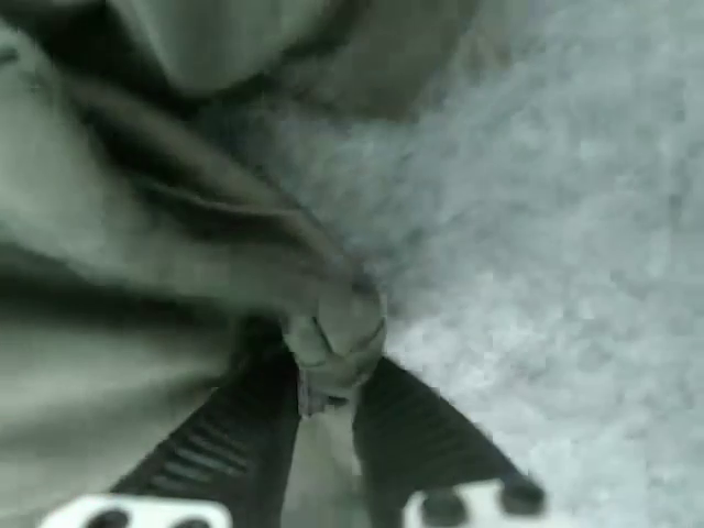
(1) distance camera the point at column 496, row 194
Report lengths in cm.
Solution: Close to 11.0 centimeters.
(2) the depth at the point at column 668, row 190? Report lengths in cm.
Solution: About 10.9 centimeters from the camera.
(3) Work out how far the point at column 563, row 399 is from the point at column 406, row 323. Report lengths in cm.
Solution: ~4.9 centimeters
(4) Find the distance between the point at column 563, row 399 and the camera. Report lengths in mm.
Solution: It's roughly 133 millimeters from the lens.
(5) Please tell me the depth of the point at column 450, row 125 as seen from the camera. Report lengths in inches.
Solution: 4.1 inches, roughly.
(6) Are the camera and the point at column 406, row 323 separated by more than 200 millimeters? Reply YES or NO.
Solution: NO
